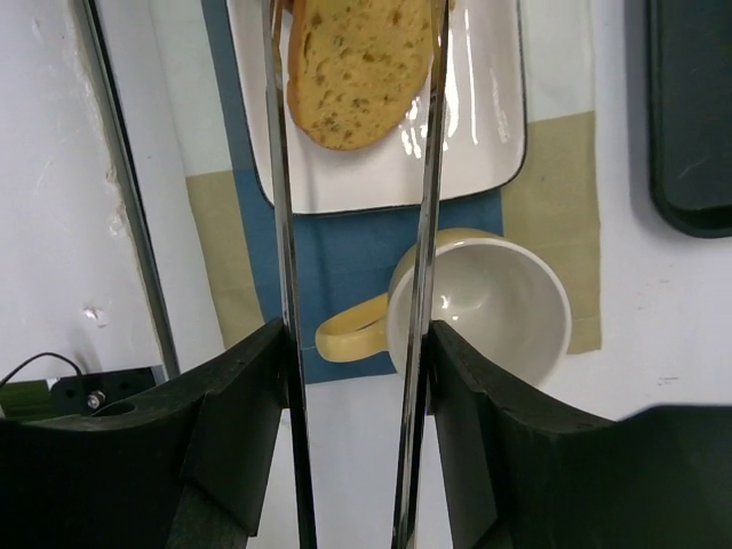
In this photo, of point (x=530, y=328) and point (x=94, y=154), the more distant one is point (x=94, y=154).
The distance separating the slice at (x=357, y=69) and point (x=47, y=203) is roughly twenty-two centimetres.
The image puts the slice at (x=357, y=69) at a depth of twenty-two centimetres.
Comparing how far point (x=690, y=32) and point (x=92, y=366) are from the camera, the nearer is point (x=690, y=32).
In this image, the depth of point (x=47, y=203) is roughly twenty-nine centimetres.
